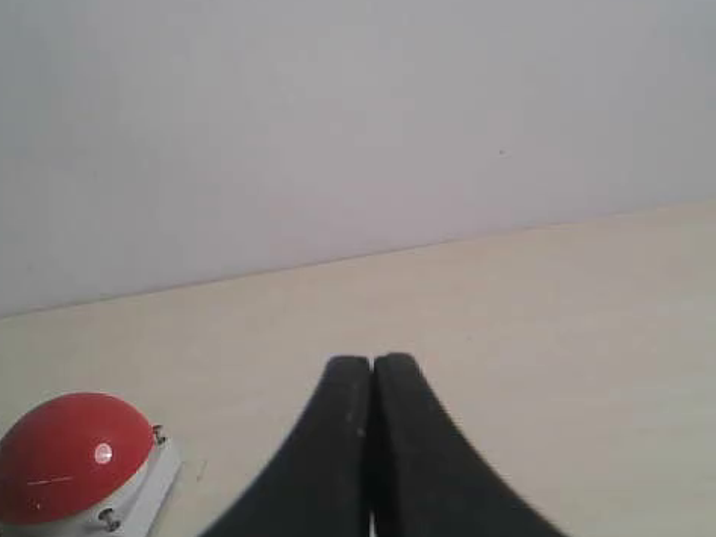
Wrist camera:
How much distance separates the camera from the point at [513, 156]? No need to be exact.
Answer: 66 cm
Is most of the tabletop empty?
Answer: Yes, most of the tabletop is empty.
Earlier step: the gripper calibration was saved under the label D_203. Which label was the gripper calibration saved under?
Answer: It was D_203.
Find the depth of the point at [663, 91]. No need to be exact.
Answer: 63 cm
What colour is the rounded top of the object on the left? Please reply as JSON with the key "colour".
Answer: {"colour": "red"}
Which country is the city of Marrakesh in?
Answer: Marrakesh is in Morocco.
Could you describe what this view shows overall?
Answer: A pale, light wood-toned surface stretches out in front of a plain whitish wall. A shiny red dome on a light-coloured base sits in the lower left corner, partly cut off by the edge of the photo. Two dark gripper fingers reach in from the bottom, close together.
